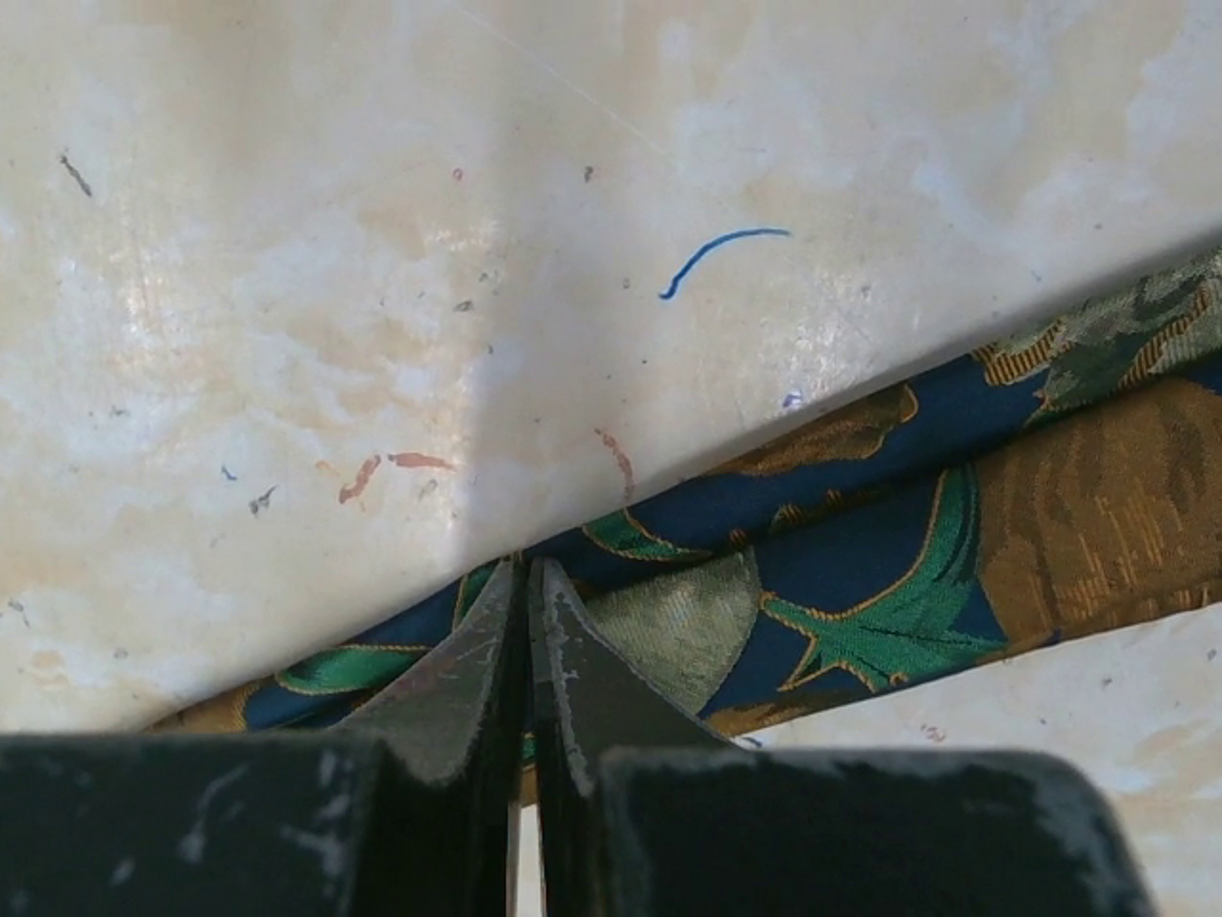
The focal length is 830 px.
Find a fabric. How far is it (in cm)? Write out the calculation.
Position in the image: (1095, 482)
Edges: (937, 367), (1050, 643)
Span in pixels = sqrt((1050 - 937)^2 + (643 - 367)^2) = 298 px
Real span ≈ 4.9 cm
Distance from the camera = focal length * real span / span in pixels = 830 * 4.9 / 298 = 13.6 cm
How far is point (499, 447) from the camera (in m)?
0.14
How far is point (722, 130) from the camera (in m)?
0.12
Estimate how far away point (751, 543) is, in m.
0.14
